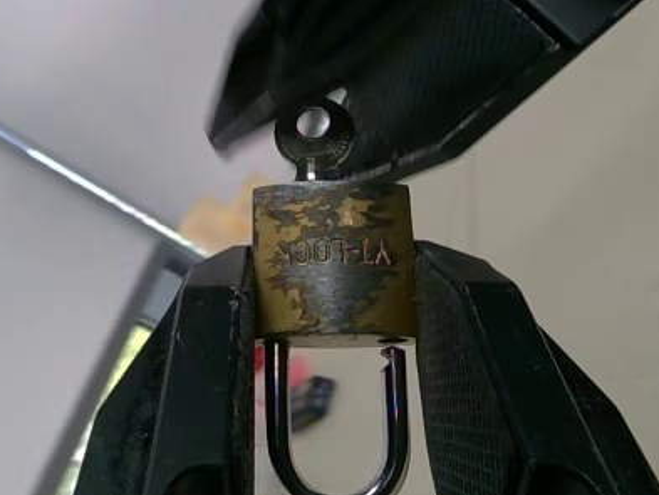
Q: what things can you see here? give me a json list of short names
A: ["padlock", "key", "black gripper fingers"]
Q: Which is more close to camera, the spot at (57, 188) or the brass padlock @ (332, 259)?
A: the brass padlock @ (332, 259)
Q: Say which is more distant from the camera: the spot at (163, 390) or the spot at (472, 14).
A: the spot at (472, 14)
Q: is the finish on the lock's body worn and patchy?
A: yes, its gold-coloured surface is worn with dark patches.
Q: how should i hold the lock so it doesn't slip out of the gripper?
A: grip the body firmly by its sides
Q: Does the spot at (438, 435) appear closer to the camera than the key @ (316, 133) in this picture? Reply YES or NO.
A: YES
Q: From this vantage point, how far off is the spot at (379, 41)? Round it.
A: 0.10 m
